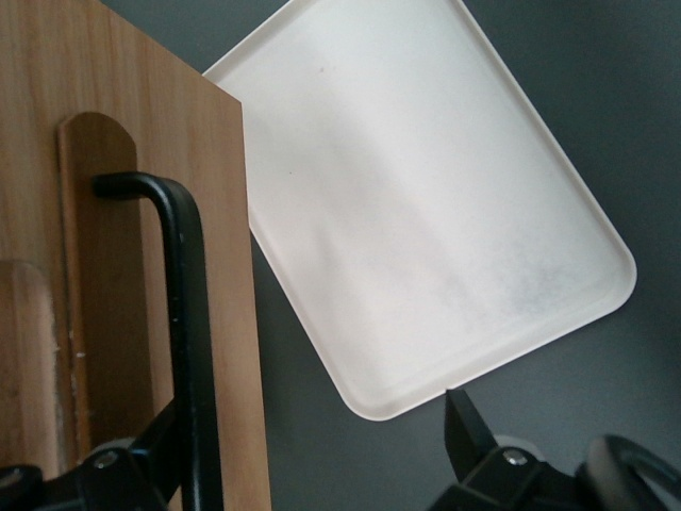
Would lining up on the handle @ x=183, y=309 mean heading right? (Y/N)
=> N
